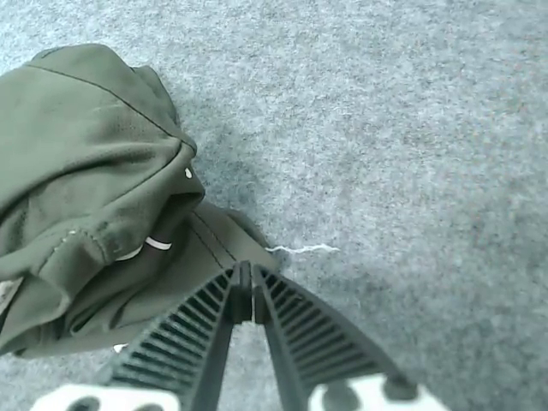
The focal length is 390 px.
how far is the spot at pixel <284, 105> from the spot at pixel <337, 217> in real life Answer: 7.6 centimetres.
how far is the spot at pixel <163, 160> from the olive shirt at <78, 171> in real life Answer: 2.8 centimetres.
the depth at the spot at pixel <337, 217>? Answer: 18.6 centimetres.
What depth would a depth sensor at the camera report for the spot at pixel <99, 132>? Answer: 13.6 centimetres.
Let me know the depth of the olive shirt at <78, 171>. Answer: 12.9 centimetres.
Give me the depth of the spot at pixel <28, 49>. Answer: 28.7 centimetres.
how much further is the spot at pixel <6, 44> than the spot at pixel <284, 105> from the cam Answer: 7.5 centimetres.
